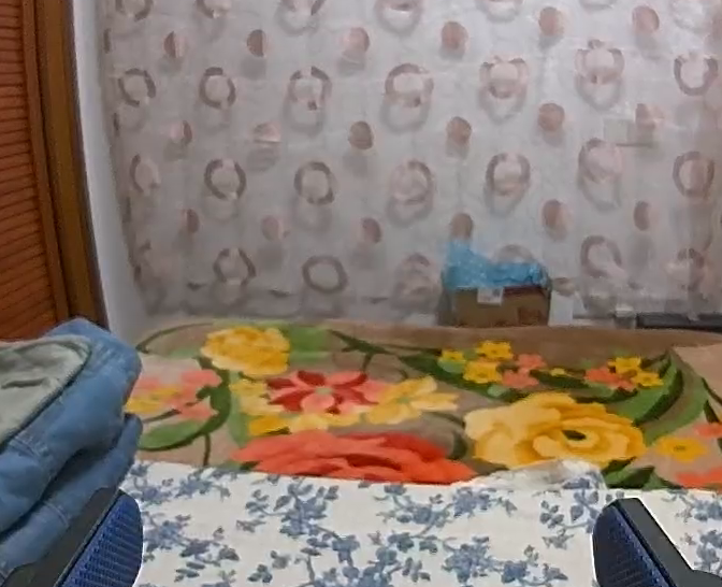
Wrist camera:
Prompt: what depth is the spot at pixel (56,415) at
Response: 462 millimeters

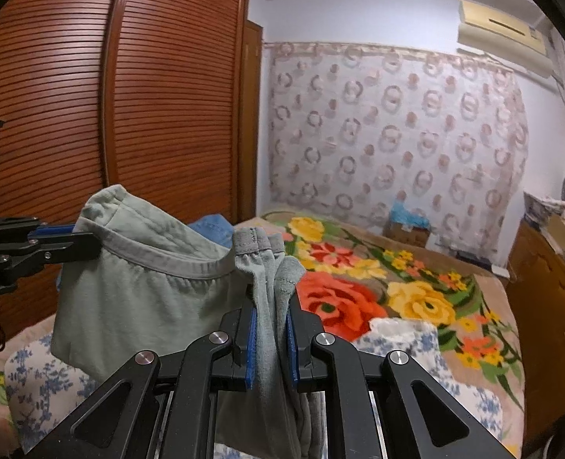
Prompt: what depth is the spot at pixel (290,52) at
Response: 1735 millimeters

